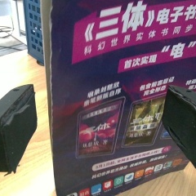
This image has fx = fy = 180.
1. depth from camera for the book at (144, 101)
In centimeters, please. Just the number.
15
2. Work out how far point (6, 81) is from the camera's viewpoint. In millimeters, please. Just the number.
355
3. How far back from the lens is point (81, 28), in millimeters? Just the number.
95
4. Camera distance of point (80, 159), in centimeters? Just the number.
16
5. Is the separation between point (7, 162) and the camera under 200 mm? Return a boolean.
true
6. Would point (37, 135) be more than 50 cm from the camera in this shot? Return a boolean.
false
